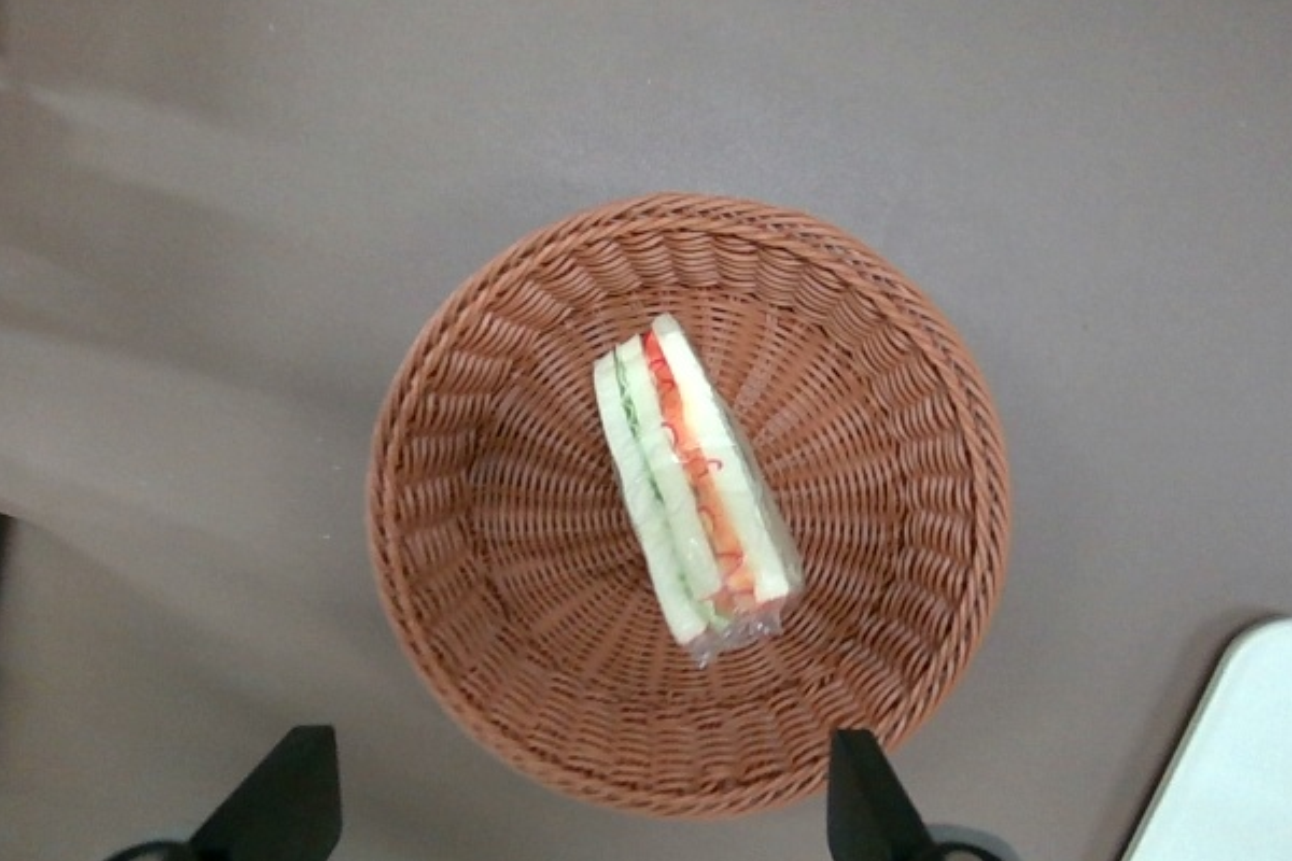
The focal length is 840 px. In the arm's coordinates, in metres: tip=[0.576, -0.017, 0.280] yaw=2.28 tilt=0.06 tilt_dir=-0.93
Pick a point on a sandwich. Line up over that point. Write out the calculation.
Sandwich: pixel (696, 485)
Where the gripper would land: (645, 536)
Error right in the picture ≈ 0.021 m
Error up in the picture ≈ 0.019 m
Picture right, in the arm's axes = (cos(yaw), sin(yaw)) = (cos(2.28), sin(2.28)) = (-0.651, 0.759)
Picture up, in the arm's axes = (-sin(yaw), cos(yaw)) = (-0.759, -0.651)
Move = error right × picture right + error up × picture up = 0.021 × (-0.651, 0.759) + 0.019 × (-0.759, -0.651) = (-0.028, 0.004) m
Target = tip + move = (0.576, -0.017) + (-0.028, 0.004) = (0.548, -0.013) m
Length of the move = √((-0.028)² + 0.004²) = 0.028 m
Lined up already (within 0.02 m)? 0.028 ≥ 0.02, so no
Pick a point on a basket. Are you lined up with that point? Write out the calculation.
Basket: pixel (455, 593)
Where the gripper would land: (645, 536)
Error right in the picture ≈ -0.102 m
Error up in the picture ≈ -0.048 m
Picture right, in the arm's axes = (cos(yaw), sin(yaw)) = (cos(2.28), sin(2.28)) = (-0.651, 0.759)
Picture up, in the arm's axes = (-sin(yaw), cos(yaw)) = (-0.759, -0.651)
Move = error right × picture right + error up × picture up = -0.102 × (-0.651, 0.759) + (-0.048) × (-0.759, -0.651) = (0.103, -0.046) m
Target = tip + move = (0.576, -0.017) + (0.103, -0.046) = (0.679, -0.063) m
Length of the move = √(0.103² + (-0.046)²) = 0.113 m
Lined up (within 0.02 m)? 0.113 ≥ 0.02, so no
